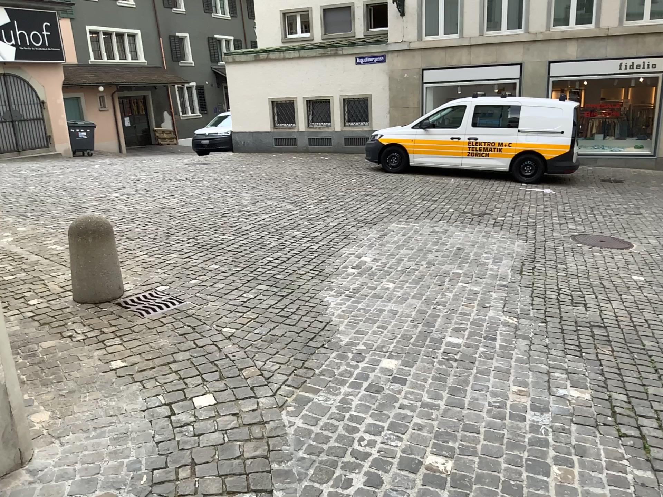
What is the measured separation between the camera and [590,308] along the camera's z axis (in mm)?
4641

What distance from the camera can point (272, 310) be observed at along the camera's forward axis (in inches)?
168

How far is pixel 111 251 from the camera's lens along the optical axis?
4.47m

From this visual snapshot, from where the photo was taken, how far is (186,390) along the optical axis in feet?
10.0

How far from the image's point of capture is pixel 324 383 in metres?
3.17

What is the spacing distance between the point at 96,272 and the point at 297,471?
2.76 meters

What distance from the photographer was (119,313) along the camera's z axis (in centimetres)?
416

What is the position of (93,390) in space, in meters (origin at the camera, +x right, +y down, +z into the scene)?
(-1.28, 0.79, 3.05)

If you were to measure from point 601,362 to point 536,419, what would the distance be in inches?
40.4

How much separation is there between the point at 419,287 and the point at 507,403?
201 centimetres

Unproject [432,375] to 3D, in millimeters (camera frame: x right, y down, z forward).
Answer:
(643, 764, 3326)

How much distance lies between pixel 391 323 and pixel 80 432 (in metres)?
2.23

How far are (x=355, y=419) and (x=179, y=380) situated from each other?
106cm

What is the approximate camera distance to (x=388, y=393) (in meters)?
3.09

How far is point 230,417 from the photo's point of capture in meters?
2.81

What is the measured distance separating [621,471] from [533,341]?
1460mm

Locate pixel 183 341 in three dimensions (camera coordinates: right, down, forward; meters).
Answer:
(-0.95, 0.62, 3.68)

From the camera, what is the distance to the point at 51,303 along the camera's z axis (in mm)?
4371
